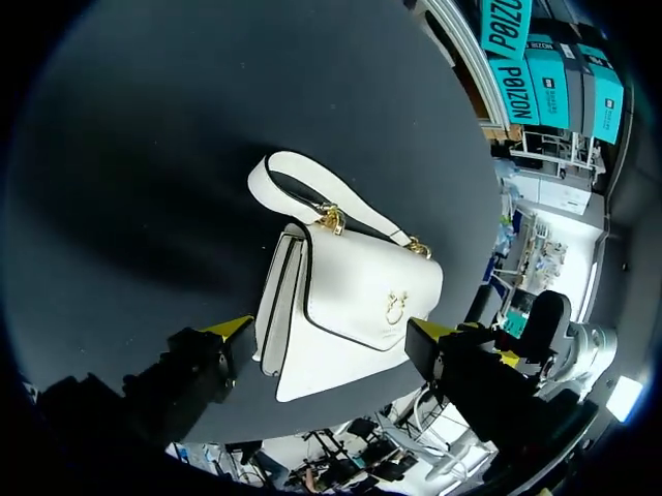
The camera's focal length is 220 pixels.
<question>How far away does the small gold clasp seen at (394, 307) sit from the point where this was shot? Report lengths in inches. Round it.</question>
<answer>7 in</answer>
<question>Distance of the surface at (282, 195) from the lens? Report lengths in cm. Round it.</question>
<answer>12 cm</answer>
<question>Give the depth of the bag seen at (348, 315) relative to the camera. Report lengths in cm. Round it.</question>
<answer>14 cm</answer>
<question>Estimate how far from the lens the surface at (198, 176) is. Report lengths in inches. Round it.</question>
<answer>5 in</answer>
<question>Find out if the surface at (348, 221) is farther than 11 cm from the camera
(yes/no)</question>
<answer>yes</answer>
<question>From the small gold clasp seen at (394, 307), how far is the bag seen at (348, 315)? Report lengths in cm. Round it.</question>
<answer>6 cm</answer>
